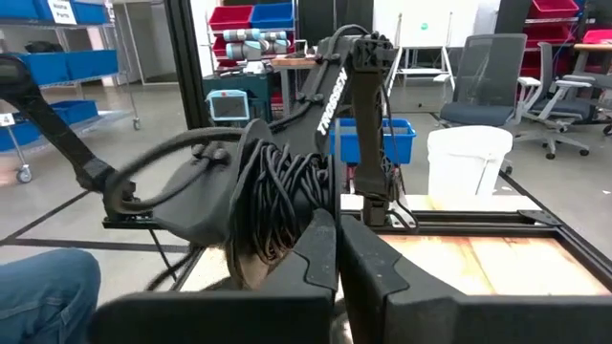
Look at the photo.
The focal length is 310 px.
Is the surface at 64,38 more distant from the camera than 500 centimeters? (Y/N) N
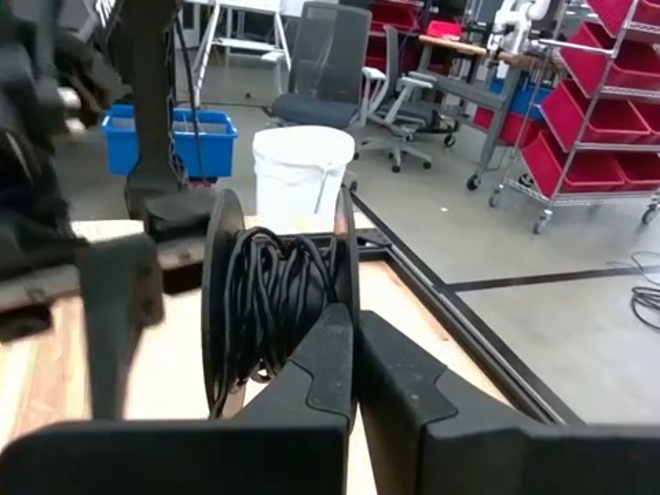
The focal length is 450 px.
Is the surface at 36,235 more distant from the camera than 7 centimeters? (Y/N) Y
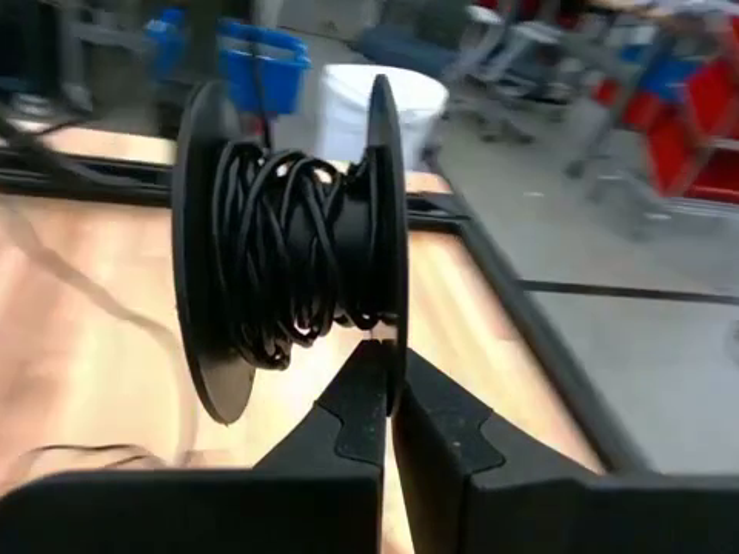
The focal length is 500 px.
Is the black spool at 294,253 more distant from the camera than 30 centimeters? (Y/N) N
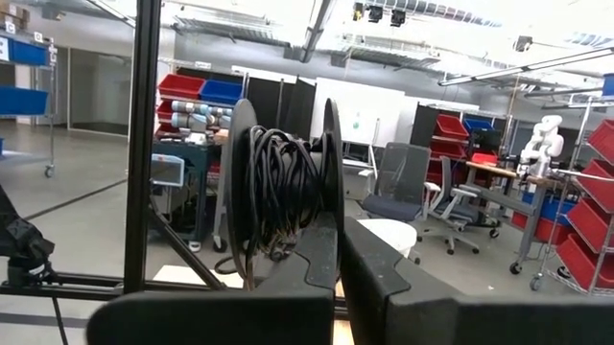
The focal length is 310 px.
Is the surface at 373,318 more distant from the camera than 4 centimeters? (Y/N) Y
